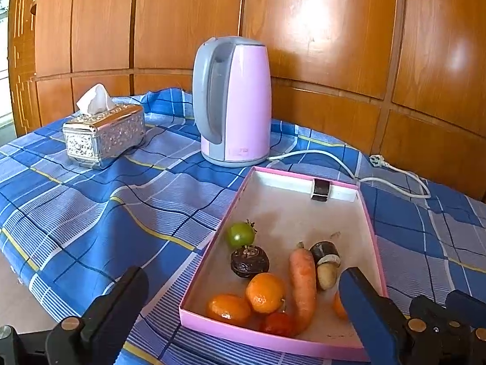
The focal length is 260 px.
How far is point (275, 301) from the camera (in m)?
0.211
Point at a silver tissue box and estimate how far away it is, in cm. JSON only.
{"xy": [96, 139], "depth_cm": 43.8}
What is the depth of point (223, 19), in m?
0.576
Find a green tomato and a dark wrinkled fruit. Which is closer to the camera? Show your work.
Green tomato: pixel (241, 233), depth ~ 29.1 cm
Dark wrinkled fruit: pixel (248, 260), depth ~ 26.1 cm
Depths: 26.1 < 29.1
Closer: dark wrinkled fruit
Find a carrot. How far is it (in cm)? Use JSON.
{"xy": [300, 262], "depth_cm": 25.5}
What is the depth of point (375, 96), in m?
0.537
